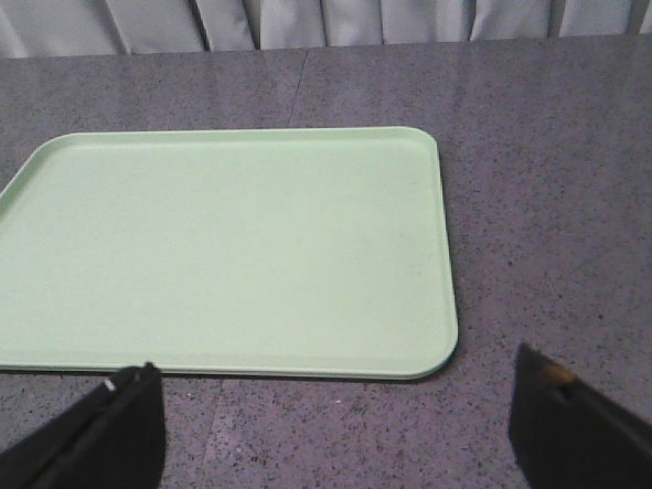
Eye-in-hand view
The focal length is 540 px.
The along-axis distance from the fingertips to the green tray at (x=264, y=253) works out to 28.7 cm.
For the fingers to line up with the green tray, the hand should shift 5.0 cm to the left.
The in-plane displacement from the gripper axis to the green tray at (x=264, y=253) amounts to 5.0 cm to the left and 7.4 cm down.
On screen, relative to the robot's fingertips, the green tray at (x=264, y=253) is higher.
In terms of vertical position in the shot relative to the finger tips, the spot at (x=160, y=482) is further down.
